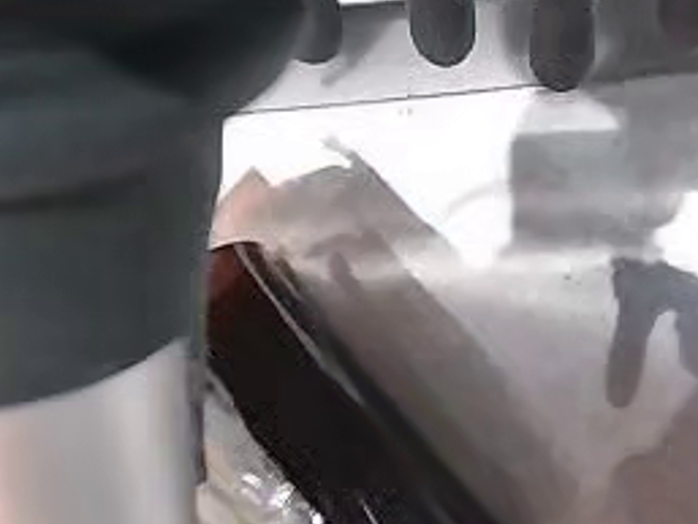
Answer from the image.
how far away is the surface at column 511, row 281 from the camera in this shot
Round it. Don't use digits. sixty centimetres
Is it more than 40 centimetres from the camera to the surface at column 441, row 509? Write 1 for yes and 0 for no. 1
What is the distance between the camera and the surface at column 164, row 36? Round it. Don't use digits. six centimetres
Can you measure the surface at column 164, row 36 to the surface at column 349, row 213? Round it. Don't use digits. sixty-one centimetres
